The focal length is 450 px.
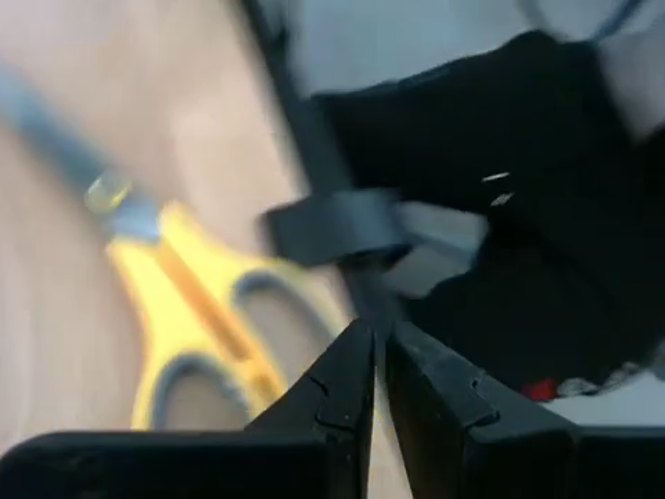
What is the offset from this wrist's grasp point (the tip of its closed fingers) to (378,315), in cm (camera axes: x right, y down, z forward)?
(0.7, 0.6, 6.7)

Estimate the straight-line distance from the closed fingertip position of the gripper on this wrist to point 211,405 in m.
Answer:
0.06

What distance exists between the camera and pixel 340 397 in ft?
0.22

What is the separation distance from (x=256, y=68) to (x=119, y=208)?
101 mm

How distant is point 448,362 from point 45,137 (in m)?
0.17

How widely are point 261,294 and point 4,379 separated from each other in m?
0.08

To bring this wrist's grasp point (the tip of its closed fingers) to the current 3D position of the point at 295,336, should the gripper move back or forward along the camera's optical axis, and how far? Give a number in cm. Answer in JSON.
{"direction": "forward", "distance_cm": 4.7}

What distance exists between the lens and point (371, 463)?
151 mm

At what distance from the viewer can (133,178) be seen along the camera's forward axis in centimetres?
17.2

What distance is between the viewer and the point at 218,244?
0.17 metres

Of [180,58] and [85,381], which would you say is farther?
[180,58]

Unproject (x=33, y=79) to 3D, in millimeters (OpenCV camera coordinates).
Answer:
(-118, -67, 177)

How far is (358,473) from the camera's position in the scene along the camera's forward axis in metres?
0.06

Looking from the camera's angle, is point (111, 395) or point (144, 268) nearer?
point (111, 395)

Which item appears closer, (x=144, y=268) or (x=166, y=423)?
(x=166, y=423)

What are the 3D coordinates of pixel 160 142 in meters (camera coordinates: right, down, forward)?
(-0.070, -0.044, 0.183)

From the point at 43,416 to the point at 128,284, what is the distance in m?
0.04

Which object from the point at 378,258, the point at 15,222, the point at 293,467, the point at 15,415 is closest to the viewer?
the point at 293,467

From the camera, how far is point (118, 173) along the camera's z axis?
170 mm

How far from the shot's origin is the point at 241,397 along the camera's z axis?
140mm

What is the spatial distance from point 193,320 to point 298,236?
48 mm

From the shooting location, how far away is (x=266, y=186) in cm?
19.0

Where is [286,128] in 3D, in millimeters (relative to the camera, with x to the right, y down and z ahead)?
(-22, -56, 209)

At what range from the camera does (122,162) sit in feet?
0.57

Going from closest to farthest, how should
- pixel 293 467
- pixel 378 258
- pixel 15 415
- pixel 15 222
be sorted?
1. pixel 293 467
2. pixel 15 415
3. pixel 15 222
4. pixel 378 258

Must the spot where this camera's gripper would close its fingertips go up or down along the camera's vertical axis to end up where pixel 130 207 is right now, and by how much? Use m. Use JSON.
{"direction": "up", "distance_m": 0.036}

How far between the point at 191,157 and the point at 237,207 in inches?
1.16
